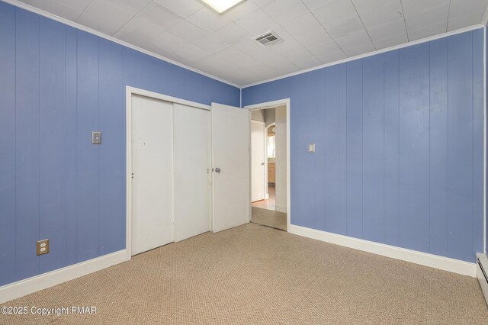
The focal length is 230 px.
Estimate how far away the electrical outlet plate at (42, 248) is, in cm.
206.8
